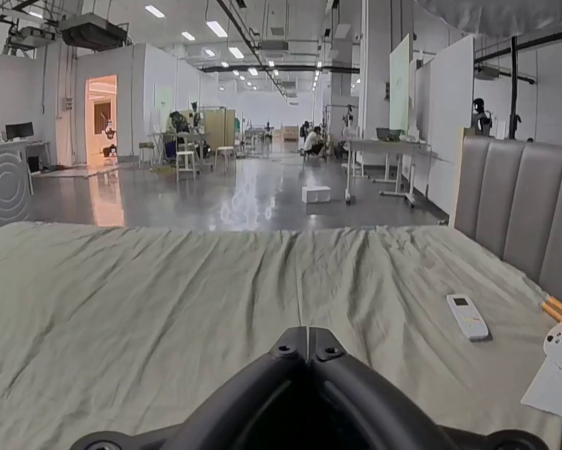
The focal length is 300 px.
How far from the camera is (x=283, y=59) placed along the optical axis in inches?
274.65

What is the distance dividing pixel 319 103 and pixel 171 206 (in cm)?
490.2

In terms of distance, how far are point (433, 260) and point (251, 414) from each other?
2.715 ft

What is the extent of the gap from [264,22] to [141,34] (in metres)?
3.338

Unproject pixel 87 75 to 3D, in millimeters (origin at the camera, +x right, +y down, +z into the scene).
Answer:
(-5014, -3621, 5961)

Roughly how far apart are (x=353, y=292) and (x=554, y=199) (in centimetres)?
53.8

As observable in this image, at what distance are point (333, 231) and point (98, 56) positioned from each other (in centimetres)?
802.0

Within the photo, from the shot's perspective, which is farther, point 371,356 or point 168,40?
point 168,40

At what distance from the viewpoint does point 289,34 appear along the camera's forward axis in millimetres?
6919

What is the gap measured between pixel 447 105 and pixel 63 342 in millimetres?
3368

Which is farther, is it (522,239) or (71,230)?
(71,230)

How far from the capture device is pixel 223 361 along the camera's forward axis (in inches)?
17.58

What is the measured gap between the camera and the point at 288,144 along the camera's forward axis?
6.823m

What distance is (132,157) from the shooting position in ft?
21.708

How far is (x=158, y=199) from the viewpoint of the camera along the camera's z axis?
3711 mm

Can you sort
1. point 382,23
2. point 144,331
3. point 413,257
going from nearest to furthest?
point 144,331 < point 413,257 < point 382,23

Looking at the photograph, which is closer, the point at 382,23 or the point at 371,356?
the point at 371,356

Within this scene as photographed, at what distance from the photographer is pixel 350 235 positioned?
0.980m

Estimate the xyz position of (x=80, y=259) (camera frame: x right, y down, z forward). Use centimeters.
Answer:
(-59.7, 11.0, 76.4)

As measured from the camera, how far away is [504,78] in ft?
21.679

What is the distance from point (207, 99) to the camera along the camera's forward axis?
6.958 meters

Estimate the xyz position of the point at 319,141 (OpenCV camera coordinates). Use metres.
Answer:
(0.891, -1.950, 6.758)

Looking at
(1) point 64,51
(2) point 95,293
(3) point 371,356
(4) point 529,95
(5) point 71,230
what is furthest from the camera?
(4) point 529,95
